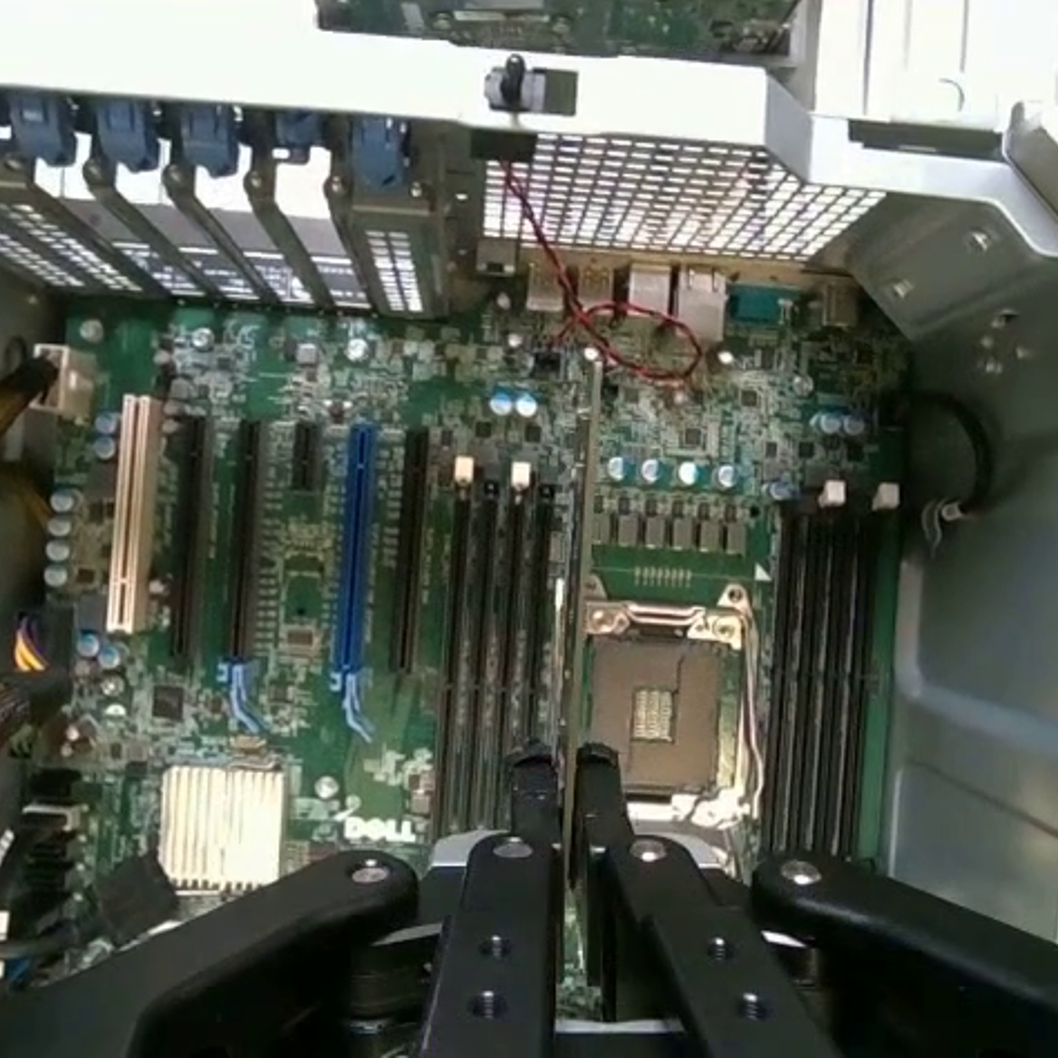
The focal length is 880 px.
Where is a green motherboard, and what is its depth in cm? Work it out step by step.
Location: (411, 545)
Opposite edges: (65, 611), (775, 589)
Span in pixels = sqrt((775 - 65)^2 + (611 - 589)^2) = 710 px
True span: about 26.6 cm
Depth = focal length * true span / span in pixels = 880 * 26.6 / 710 = 33.0 cm
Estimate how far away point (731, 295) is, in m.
0.32
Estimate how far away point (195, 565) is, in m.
0.32
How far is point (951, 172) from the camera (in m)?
0.20
